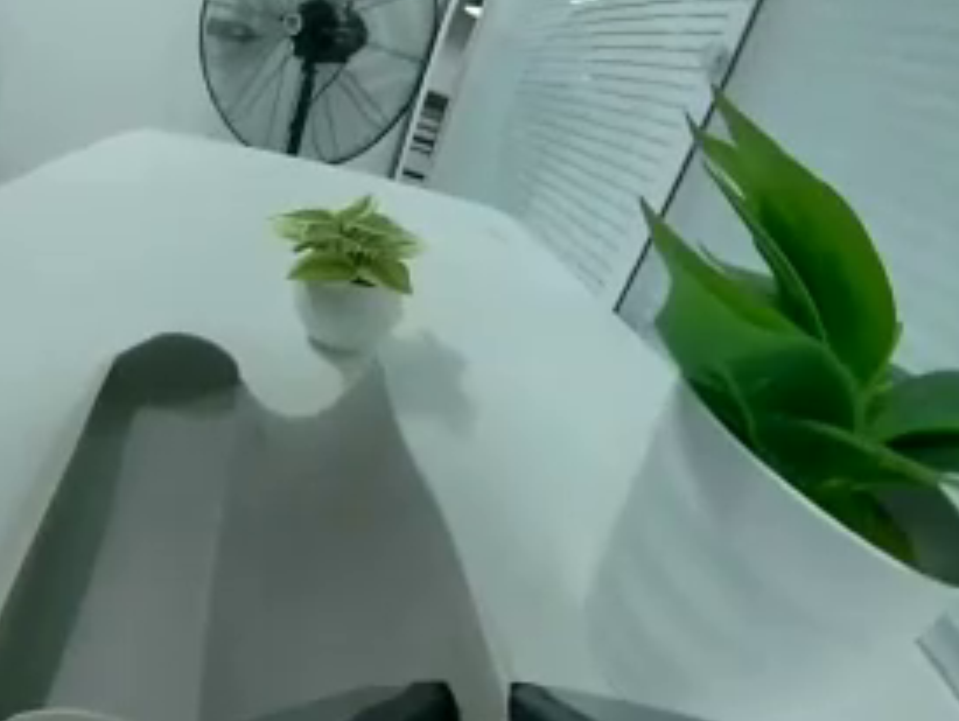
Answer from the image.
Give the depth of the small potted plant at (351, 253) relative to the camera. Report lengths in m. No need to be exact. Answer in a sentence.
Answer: In camera coordinates, the small potted plant at (351, 253) has a depth of 0.25m.
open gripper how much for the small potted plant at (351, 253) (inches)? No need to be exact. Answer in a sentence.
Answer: The physical width of the small potted plant at (351, 253) comes out to 2in.
